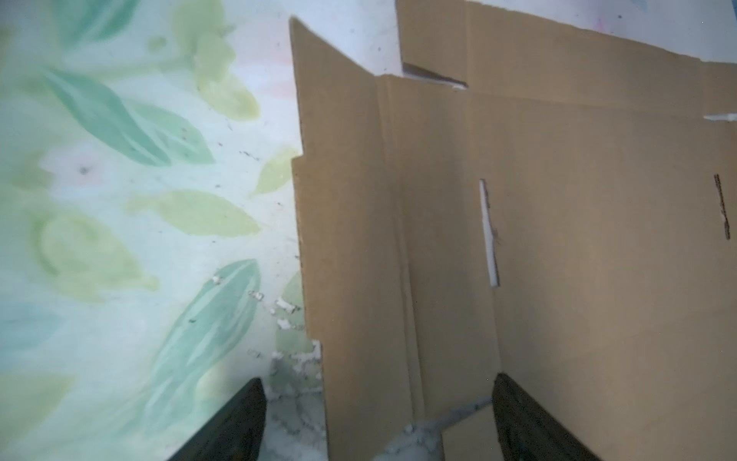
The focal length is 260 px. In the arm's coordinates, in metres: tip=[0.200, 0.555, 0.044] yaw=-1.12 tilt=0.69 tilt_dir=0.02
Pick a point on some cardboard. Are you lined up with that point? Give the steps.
Cardboard: at (595, 151)
Spot straight below the gripper: (356, 371)
Gap right in the picture ≈ 0.171 m
Gap up in the picture ≈ 0.121 m
Picture right, in the arm's axes = (cos(yaw), sin(yaw)) = (cos(-1.12), sin(-1.12)) = (0.436, -0.900)
Picture up, in the arm's axes = (-sin(yaw), cos(yaw)) = (0.900, 0.436)
Move = gap right · picture right + gap up · picture up = 0.171 · (0.436, -0.900) + 0.121 · (0.900, 0.436) = (0.183, -0.101) m
Goal = tip + move = (0.200, 0.555) + (0.183, -0.101) = (0.383, 0.454) m
Distance to move = √(0.183² + (-0.101)²) = 0.209 m
Lined up (within 0.02 m)? 0.209 ≥ 0.02, so no
